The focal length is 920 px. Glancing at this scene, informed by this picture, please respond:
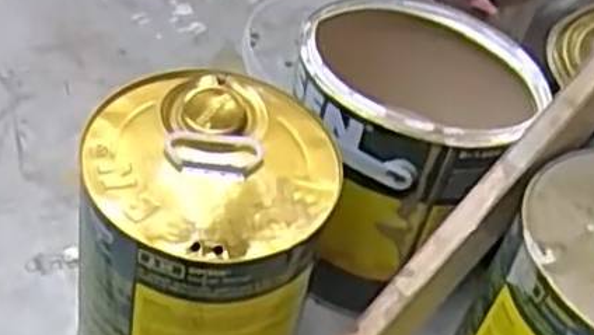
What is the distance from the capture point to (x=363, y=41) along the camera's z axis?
72.4 centimetres

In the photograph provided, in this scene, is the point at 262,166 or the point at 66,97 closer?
the point at 262,166

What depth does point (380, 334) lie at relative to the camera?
621 millimetres

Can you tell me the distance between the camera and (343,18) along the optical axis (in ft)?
2.33

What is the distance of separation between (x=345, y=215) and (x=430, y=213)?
0.06 m

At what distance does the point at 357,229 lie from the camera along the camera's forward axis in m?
0.69

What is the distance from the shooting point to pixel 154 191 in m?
0.55

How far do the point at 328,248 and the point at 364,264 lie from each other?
31mm

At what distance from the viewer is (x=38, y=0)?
3.284 feet

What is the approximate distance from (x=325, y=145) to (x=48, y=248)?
0.29 metres

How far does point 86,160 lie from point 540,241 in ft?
0.91

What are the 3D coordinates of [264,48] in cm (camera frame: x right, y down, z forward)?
(-3.5, -12.7, 97.4)

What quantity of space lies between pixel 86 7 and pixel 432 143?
51.0 centimetres

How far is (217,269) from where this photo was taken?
53.1 centimetres

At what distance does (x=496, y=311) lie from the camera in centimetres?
61.3

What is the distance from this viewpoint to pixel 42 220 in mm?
771

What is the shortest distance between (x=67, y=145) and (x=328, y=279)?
27.4cm

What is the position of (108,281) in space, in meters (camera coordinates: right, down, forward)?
(-0.118, 0.071, 0.570)

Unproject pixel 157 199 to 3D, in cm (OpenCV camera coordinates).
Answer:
(-8.4, 2.0, 55.0)

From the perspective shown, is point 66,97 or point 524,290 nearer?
point 524,290
